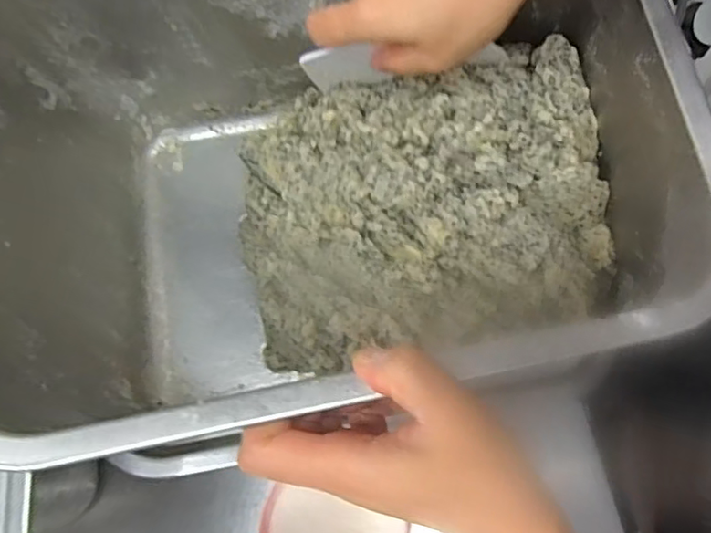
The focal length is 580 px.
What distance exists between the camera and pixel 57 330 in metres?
0.337

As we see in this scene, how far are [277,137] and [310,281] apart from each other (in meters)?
0.098

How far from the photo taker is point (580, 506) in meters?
0.493

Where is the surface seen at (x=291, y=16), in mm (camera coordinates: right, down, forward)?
(-36, -155, 377)

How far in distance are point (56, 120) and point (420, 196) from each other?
21.3 cm

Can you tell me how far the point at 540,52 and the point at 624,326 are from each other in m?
0.218

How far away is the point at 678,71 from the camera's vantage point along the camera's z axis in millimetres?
260

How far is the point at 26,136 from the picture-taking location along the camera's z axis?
1.141 ft

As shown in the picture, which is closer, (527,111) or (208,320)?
(527,111)

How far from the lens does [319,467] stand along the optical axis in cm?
22.6

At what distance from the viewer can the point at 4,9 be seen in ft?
1.146

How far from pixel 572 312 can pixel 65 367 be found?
10.76 inches

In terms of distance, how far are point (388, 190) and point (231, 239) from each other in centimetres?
13.7

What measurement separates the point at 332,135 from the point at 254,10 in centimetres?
8.6

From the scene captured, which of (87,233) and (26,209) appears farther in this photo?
(87,233)

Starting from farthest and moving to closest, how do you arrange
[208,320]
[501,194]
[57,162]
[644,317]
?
[208,320]
[57,162]
[501,194]
[644,317]

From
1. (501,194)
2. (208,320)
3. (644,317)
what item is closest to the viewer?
(644,317)

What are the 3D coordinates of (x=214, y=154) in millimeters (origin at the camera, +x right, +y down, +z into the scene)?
(-98, -82, 455)

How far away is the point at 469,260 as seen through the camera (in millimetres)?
337

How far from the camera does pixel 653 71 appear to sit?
0.275m

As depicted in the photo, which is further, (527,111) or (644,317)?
(527,111)

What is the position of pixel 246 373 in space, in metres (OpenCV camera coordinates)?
(-0.067, 0.071, 0.403)

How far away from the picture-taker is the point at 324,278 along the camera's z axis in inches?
14.74
